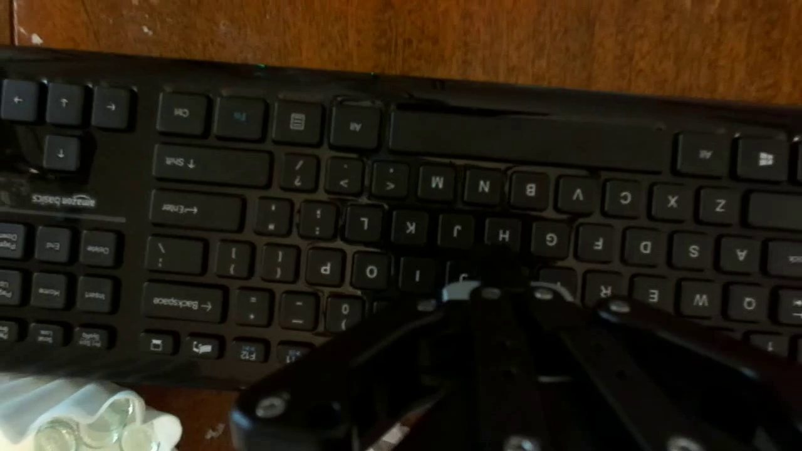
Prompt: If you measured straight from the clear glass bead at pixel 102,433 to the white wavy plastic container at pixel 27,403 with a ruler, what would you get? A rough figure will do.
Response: 4 cm.

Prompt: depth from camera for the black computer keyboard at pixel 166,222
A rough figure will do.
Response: 19 cm.

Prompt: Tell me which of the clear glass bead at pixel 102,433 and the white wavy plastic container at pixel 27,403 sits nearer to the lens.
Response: The white wavy plastic container.

